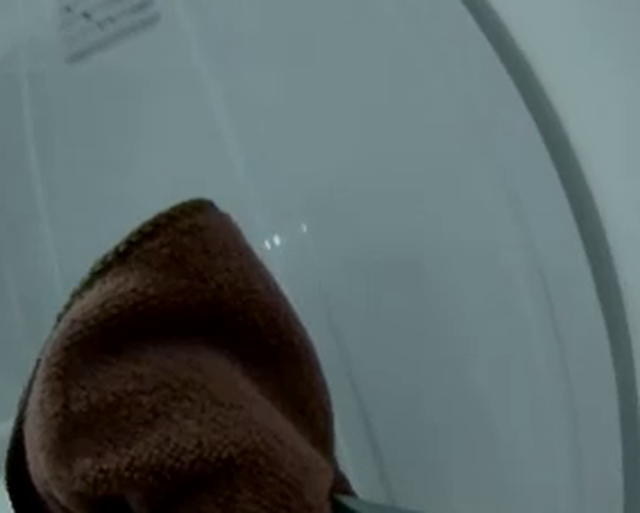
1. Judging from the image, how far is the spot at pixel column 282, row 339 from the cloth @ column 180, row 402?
1.3in or so.
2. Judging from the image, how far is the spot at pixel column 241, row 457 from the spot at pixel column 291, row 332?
1.5in or so.
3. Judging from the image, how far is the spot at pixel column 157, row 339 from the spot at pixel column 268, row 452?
1.6in or so.
